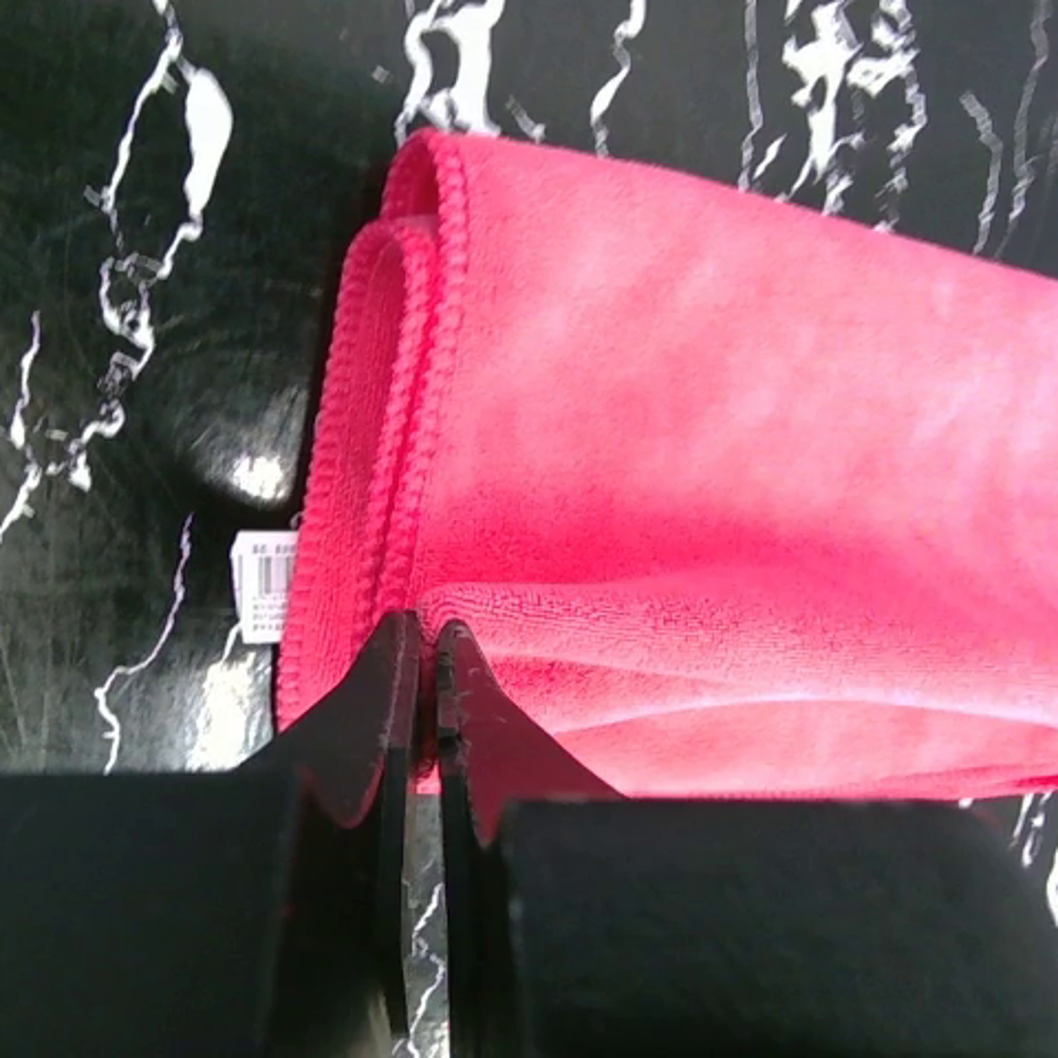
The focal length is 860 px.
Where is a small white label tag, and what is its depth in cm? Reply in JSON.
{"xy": [265, 556], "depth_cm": 18.9}
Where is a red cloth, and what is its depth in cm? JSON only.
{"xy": [770, 486], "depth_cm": 21.7}
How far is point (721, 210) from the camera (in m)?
0.199
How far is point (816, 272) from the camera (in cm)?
21.3
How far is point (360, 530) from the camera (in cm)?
17.8
